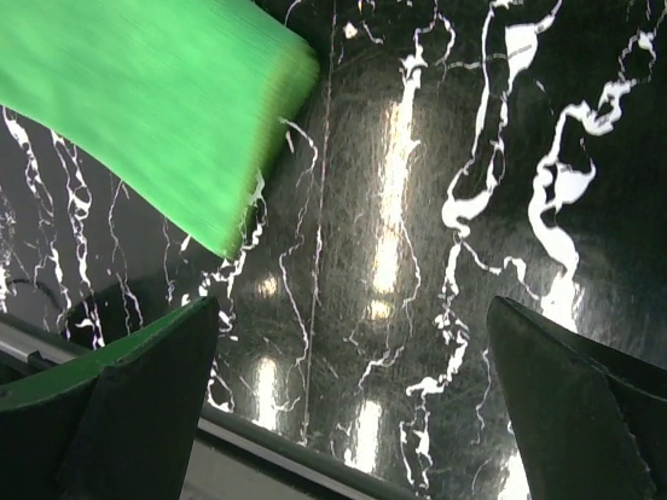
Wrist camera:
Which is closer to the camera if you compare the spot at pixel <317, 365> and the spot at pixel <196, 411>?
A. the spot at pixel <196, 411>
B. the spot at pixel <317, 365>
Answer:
A.
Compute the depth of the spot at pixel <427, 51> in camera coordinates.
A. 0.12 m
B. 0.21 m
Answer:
B.
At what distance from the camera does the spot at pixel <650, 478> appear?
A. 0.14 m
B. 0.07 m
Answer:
B.
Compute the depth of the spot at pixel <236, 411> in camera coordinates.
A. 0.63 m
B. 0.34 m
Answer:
B.
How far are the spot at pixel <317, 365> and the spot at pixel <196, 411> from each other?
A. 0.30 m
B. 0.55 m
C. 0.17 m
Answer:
C.
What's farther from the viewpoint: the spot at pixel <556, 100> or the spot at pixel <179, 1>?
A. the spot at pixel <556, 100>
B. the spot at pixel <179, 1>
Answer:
B.
